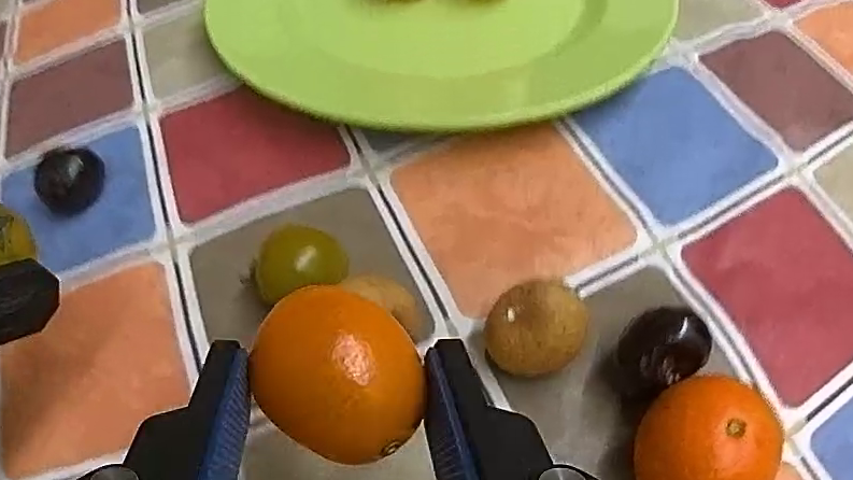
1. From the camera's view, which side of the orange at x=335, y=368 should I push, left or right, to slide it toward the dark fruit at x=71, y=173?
right
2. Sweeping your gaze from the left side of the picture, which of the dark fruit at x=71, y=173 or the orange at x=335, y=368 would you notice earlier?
the dark fruit
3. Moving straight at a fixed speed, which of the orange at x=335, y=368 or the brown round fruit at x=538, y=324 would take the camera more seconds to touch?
the brown round fruit
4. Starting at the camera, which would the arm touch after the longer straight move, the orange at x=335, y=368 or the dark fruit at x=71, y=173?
the dark fruit
